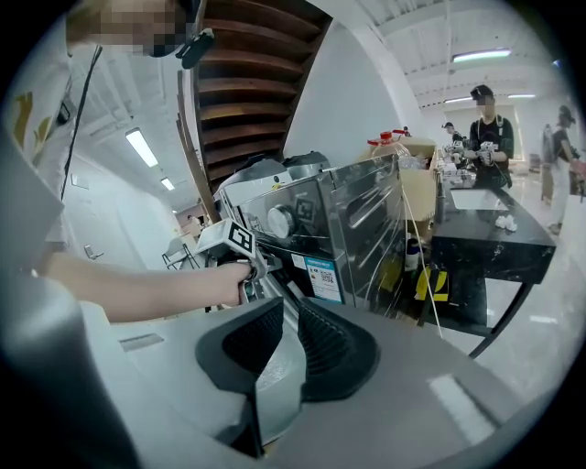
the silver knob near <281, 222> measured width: 6 cm
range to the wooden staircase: 108 cm
